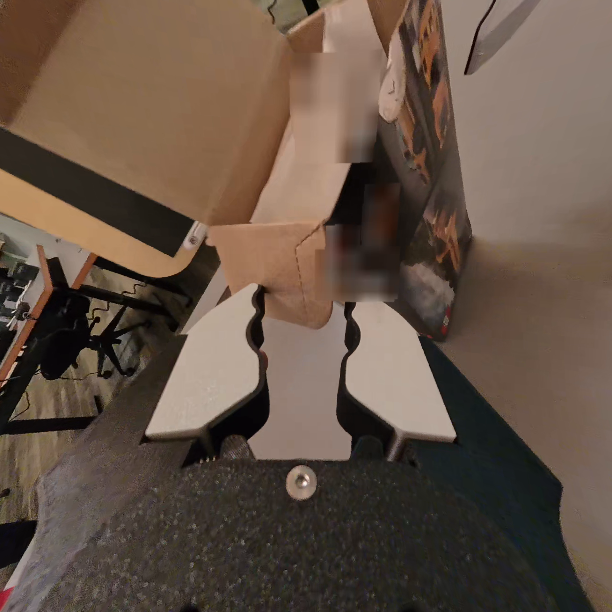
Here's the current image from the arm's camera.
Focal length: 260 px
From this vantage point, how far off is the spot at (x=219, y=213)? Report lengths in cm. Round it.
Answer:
16 cm
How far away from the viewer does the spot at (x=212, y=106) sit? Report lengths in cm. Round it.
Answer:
15 cm
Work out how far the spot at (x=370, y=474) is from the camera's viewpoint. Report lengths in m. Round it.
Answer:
0.05 m
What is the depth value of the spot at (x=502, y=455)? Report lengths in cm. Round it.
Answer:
6 cm
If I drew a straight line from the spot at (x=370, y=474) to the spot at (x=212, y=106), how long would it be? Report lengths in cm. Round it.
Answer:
19 cm
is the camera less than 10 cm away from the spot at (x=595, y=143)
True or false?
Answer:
False
